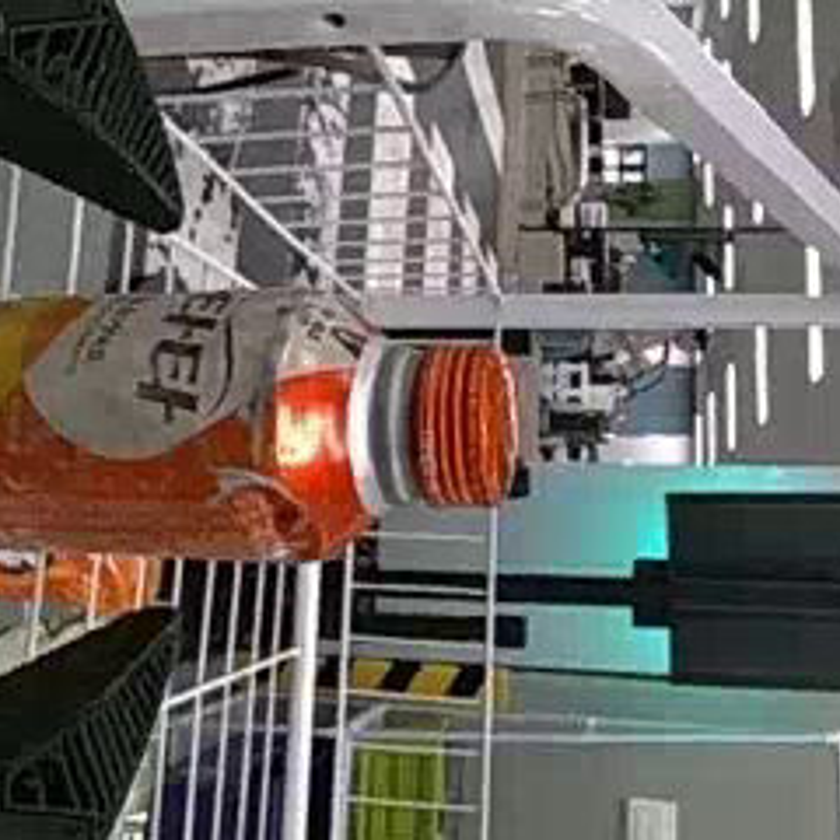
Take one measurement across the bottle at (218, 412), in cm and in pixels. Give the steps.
Actual size ≈ 6.0 cm
Edges: (218, 292), (218, 558)
Size in the image = 558 - 292 = 266 px
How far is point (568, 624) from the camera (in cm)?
199.5
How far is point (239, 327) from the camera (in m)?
0.16
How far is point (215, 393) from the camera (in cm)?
15.4
